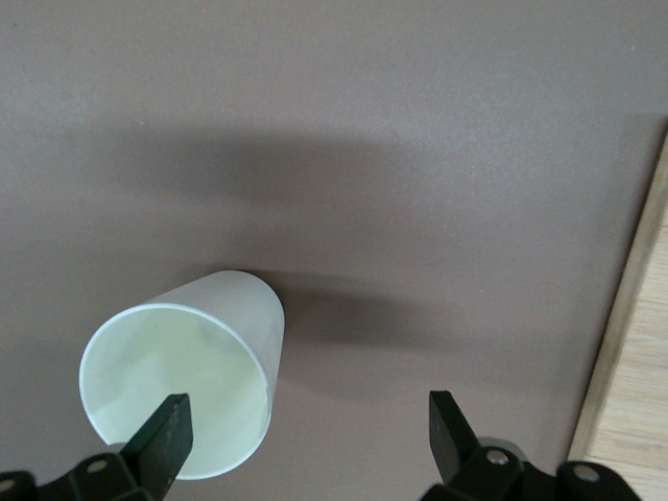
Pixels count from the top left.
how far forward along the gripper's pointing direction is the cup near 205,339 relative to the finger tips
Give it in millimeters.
70mm from the fingertips.
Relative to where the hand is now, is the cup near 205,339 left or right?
Easy: left.
